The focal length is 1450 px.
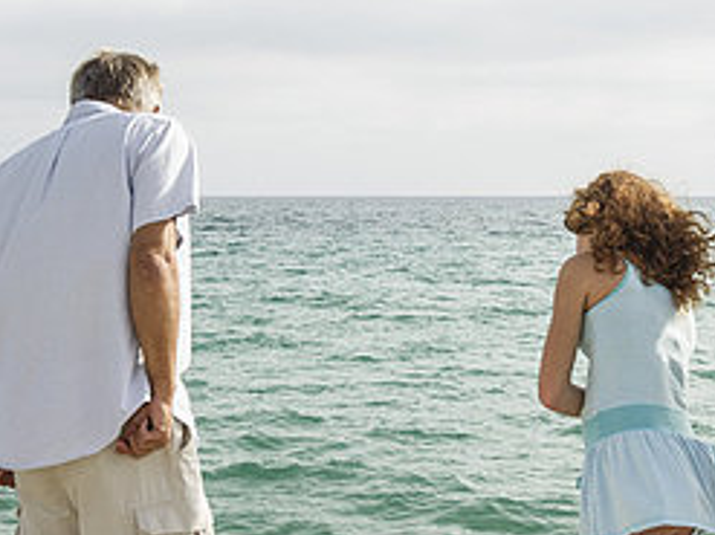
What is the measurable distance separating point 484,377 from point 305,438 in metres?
5.65

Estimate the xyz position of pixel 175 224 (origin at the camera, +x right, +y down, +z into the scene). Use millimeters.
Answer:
(-408, -96, 3235)

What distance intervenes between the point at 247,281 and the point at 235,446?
22789 mm

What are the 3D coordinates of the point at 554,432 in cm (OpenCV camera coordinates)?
(206, 173, 1516)

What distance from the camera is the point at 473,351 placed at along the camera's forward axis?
22587 mm

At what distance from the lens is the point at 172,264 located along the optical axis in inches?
126

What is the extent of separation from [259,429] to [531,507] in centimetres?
424

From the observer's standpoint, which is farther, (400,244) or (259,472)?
(400,244)

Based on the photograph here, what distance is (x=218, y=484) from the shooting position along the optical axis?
12.3 m

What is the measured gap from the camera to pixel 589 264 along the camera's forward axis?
3355 millimetres

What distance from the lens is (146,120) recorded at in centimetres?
323

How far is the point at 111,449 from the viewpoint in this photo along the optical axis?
3161 mm

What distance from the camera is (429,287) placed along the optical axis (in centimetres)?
3578

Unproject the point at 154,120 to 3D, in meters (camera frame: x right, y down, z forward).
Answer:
(-0.45, -0.33, 3.23)

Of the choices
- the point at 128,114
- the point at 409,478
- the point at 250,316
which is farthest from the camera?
the point at 250,316

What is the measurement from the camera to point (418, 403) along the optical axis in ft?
55.8

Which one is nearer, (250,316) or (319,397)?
(319,397)

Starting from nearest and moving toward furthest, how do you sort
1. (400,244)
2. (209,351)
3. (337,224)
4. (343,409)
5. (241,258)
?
(343,409), (209,351), (241,258), (400,244), (337,224)

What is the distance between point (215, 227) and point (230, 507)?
6398cm

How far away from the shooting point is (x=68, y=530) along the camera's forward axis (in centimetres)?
328

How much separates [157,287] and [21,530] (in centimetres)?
71

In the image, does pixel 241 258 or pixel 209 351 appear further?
pixel 241 258

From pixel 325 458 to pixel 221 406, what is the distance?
358 centimetres
